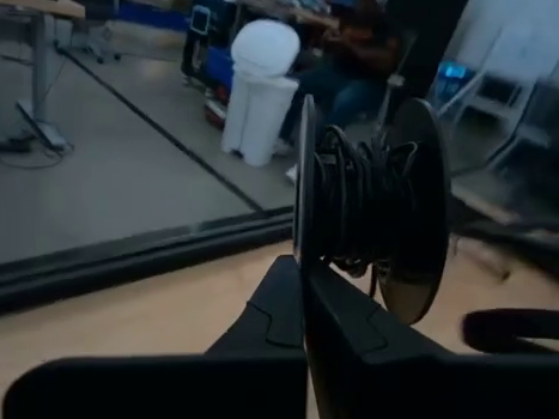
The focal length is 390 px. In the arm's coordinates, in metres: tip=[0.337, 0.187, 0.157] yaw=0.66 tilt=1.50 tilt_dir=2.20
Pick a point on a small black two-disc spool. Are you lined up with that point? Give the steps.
Small black two-disc spool: at (365, 201)
Going straight down, the gripper lands at: (304, 274)
Gap right in the image: about 0.012 m
Gap up in the image: about 0.011 m
Image right, in the arm's axes = (cos(yaw), sin(yaw)) = (cos(0.66), sin(0.66)) = (0.790, 0.613)
Image up, in the arm's axes = (-sin(yaw), cos(yaw)) = (-0.613, 0.790)
Move = gap right * image right + gap up * image up = 0.012 * (0.790, 0.613) + 0.011 * (-0.613, 0.790) = (0.003, 0.016) m
New position = tip + move = (0.337, 0.187) + (0.003, 0.016) = (0.340, 0.203) m
Length of the move = sqrt(0.003^2 + 0.016^2) = 0.016 m
Lined up (within 0.02 m)? 0.016 < 0.02, so yes
